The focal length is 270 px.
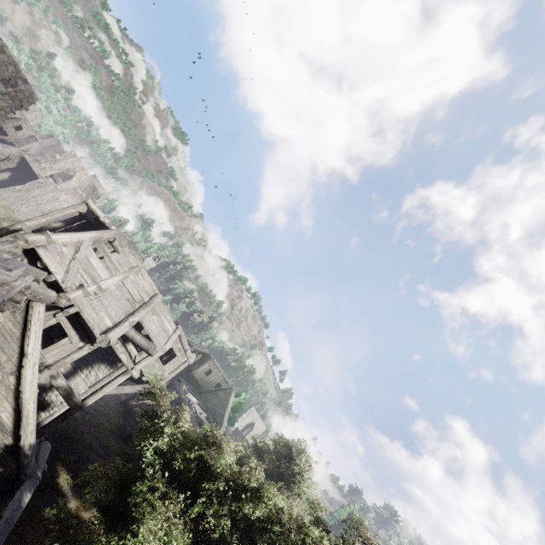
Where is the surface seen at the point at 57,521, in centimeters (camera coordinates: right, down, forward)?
(-470, 545, 596)

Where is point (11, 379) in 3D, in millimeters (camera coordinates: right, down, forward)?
(-7359, 3013, 7684)

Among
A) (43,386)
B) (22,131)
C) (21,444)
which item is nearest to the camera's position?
(21,444)

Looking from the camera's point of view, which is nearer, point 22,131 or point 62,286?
point 62,286

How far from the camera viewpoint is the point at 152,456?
8117 millimetres

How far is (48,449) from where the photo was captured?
9562mm

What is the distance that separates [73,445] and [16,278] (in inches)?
626

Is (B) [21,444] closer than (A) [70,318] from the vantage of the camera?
Yes

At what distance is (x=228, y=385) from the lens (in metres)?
36.8

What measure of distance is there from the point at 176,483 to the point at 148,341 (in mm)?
8237

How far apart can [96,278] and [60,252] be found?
6.07 feet

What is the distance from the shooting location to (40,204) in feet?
127

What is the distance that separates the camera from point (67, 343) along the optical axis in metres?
11.1

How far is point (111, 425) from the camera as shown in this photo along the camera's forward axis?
69.4 feet

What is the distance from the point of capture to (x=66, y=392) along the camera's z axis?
13.0 m

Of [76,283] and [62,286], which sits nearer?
[62,286]

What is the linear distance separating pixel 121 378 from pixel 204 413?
1106 cm

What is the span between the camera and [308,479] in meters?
13.8

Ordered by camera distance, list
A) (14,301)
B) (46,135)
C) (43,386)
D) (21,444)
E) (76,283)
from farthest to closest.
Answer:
(46,135) → (43,386) → (76,283) → (21,444) → (14,301)

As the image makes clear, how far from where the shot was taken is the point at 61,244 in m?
11.7

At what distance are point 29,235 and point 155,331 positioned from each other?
7.23 m

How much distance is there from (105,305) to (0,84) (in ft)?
64.1

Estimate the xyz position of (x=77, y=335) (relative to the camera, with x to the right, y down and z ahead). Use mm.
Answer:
(-8147, 2609, 11359)
